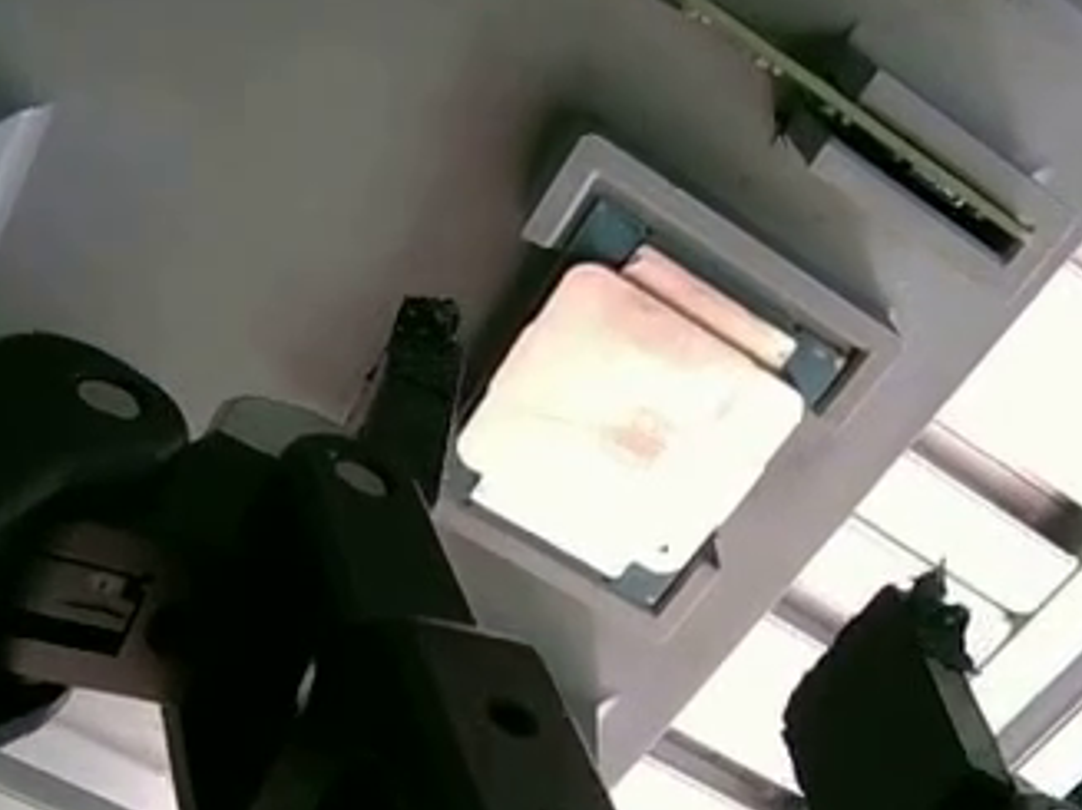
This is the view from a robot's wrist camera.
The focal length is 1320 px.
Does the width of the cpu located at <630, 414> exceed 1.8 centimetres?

Yep

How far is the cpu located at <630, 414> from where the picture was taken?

The z-distance from the camera to the cpu located at <630, 414> is 19.9 centimetres.

